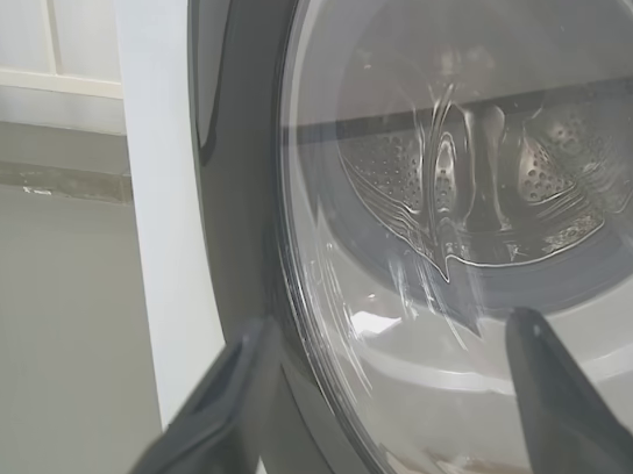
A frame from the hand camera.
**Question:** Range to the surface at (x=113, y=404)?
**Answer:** 81.0 cm

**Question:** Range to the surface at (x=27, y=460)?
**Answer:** 72.5 cm

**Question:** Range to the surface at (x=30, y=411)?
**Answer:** 79.8 cm

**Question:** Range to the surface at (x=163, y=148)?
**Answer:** 46.5 cm

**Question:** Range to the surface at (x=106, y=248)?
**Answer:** 119.1 cm

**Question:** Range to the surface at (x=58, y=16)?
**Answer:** 121.0 cm

